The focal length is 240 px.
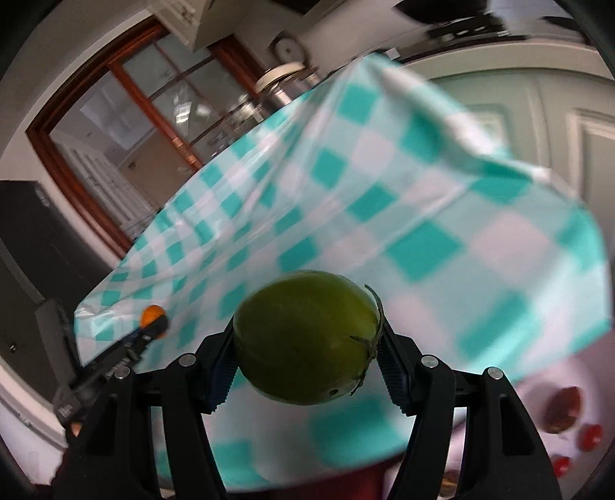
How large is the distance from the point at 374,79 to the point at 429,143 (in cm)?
12.4

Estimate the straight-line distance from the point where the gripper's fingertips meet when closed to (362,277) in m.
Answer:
0.10

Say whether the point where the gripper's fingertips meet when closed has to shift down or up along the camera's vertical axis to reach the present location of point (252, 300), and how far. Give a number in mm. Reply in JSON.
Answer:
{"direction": "up", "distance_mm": 19}

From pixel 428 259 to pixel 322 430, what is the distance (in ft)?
0.51

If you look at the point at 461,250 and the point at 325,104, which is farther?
the point at 325,104

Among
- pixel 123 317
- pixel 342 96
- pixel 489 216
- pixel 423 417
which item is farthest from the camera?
pixel 123 317

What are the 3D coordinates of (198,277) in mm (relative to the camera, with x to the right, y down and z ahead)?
(-249, 52, 491)

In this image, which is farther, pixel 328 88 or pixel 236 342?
pixel 328 88

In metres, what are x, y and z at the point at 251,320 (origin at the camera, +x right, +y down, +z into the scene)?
(-0.021, 0.024, 0.083)

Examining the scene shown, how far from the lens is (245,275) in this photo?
34.9cm

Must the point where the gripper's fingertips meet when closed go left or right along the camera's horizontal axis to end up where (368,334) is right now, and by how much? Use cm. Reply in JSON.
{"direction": "right", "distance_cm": 2.0}

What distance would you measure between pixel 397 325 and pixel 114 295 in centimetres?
67.7

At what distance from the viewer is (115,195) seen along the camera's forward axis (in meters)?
1.91

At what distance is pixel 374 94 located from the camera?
26.4 centimetres

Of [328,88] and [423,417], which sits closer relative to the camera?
[423,417]

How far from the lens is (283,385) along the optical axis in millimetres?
77

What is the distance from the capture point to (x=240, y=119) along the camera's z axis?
161.4 centimetres

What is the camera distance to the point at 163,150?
3116 millimetres

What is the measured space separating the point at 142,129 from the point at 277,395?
4.37m

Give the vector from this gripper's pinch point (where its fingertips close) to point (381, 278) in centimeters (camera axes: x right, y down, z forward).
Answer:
(6.2, -1.6, 6.8)

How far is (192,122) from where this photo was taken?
1453mm

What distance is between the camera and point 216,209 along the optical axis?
23.08 inches

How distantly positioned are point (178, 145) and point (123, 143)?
2.82 metres

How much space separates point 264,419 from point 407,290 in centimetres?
15.8

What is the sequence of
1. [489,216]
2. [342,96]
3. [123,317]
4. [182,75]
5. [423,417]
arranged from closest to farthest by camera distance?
[423,417]
[489,216]
[342,96]
[123,317]
[182,75]

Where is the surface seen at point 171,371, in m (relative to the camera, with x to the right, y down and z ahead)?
(-0.047, 0.040, 0.063)

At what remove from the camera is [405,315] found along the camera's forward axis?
159 mm
